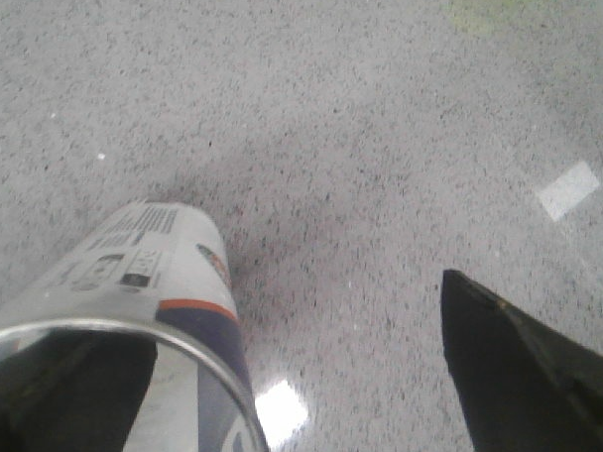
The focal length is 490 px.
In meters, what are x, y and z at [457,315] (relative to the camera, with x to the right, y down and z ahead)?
(0.034, 0.019, 0.106)

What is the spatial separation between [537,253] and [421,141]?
12.2 centimetres

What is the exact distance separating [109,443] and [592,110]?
18.21 inches

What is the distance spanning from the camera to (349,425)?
1.018 ft

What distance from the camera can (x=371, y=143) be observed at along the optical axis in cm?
36.3

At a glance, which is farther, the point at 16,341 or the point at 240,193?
the point at 240,193

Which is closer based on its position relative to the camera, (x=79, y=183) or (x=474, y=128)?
(x=79, y=183)

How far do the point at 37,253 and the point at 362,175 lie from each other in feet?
0.71

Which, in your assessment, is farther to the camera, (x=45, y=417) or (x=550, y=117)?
(x=550, y=117)

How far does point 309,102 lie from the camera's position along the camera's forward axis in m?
0.36

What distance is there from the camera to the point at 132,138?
0.32 metres

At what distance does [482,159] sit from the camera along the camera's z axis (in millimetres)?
384

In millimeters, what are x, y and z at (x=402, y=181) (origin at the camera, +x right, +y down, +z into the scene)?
(75, -33, 361)

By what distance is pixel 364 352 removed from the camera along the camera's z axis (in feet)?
1.06

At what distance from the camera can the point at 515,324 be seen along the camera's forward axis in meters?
0.09

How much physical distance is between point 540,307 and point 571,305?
2.8 cm

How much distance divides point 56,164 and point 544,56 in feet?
1.32

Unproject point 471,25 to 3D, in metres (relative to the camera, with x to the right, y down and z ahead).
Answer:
(0.147, -0.173, 0.416)

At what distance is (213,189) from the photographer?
32.4 cm

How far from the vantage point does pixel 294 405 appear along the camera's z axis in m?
0.30

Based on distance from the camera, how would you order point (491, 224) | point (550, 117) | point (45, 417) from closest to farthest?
point (45, 417)
point (491, 224)
point (550, 117)

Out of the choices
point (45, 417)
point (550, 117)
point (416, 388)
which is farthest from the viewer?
point (550, 117)

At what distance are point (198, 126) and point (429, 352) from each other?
22.0 cm
